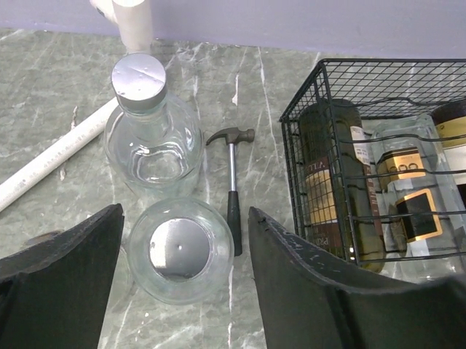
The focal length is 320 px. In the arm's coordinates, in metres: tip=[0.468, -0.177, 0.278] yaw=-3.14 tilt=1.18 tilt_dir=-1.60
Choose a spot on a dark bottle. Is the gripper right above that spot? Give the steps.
Dark bottle: pixel (328, 207)
Spot straight below the gripper: (183, 219)
Error right in the picture ≈ 0.164 m
Error up in the picture ≈ 0.042 m
Picture right, in the arm's axes = (cos(yaw), sin(yaw)) = (cos(-3.14), sin(-3.14)) = (-1.000, -0.002)
Picture up, in the arm's axes = (-sin(yaw), cos(yaw)) = (0.002, -1.000)
Move = error right × picture right + error up × picture up = 0.164 × (-1.000, -0.002) + 0.042 × (0.002, -1.000) = (-0.164, -0.042) m
Target = tip + move = (0.468, -0.177) + (-0.164, -0.042) = (0.304, -0.219) m
Distance to move = √((-0.164)² + (-0.042)²) = 0.169 m
Lined up (within 0.02 m)? 0.169 ≥ 0.02, so no
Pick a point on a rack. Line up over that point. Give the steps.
Rack: pixel (397, 89)
Spot straight below the gripper: (183, 219)
Error right in the picture ≈ 0.309 m
Error up in the picture ≈ 0.228 m
Picture right, in the arm's axes = (cos(yaw), sin(yaw)) = (cos(-3.14), sin(-3.14)) = (-1.000, -0.002)
Picture up, in the arm's axes = (-sin(yaw), cos(yaw)) = (0.002, -1.000)
Move = error right × picture right + error up × picture up = 0.309 × (-1.000, -0.002) + 0.228 × (0.002, -1.000) = (-0.309, -0.229) m
Target = tip + move = (0.468, -0.177) + (-0.309, -0.229) = (0.159, -0.406) m
Distance to move = √((-0.309)² + (-0.229)²) = 0.385 m
Lined up before the move (within 0.02 m)? 0.385 ≥ 0.02, so no
